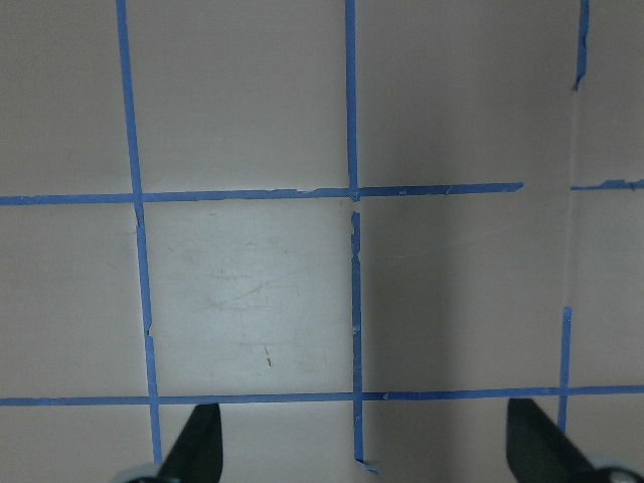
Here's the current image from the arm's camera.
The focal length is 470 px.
the spot at pixel (601, 295) depth value (inches) = 20.8
the spot at pixel (389, 118) distance to camera (inches) = 19.7
the spot at pixel (130, 101) camera range (inches) = 19.7
